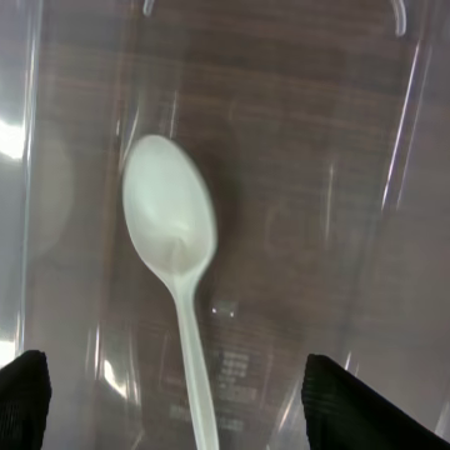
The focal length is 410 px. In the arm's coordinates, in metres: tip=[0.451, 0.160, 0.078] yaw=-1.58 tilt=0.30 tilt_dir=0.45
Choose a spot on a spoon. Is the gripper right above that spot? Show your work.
Spoon: at (176, 244)
Spot straight below the gripper: (200, 276)
Gap right in the picture ≈ -0.010 m
Gap up in the picture ≈ 0.014 m
Picture right, in the arm's axes = (cos(yaw), sin(yaw)) = (cos(-1.58), sin(-1.58)) = (-0.009, -1.000)
Picture up, in the arm's axes = (-sin(yaw), cos(yaw)) = (1.000, -0.009)
Move = gap right · picture right + gap up · picture up = -0.010 · (-0.009, -1.000) + 0.014 · (1.000, -0.009) = (0.014, 0.010) m
Goal = tip + move = (0.451, 0.160) + (0.014, 0.010) = (0.465, 0.170) m
Distance to move = √(0.014² + 0.010²) = 0.017 m
Lined up (within 0.02 m)? 0.017 < 0.02, so yes
